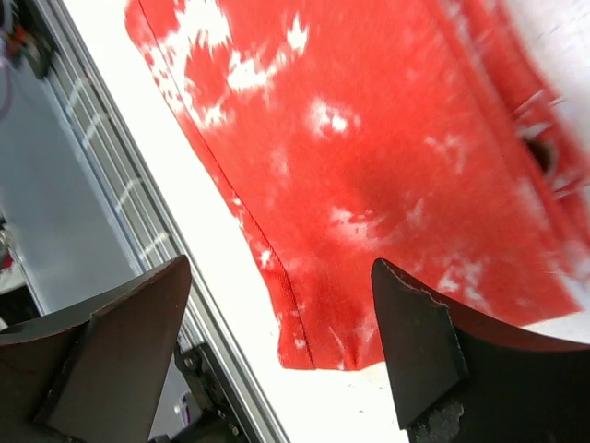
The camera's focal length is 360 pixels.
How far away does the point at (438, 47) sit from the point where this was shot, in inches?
I'd estimate 6.0 inches.

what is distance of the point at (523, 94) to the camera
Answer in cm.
Its depth is about 14.7 centimetres.

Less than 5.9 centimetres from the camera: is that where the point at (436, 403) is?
no

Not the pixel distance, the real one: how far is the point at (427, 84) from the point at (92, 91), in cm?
That's roughly 40.7 centimetres.

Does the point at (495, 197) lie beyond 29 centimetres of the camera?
no

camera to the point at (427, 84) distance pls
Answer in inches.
Somewhere near 6.2 inches.

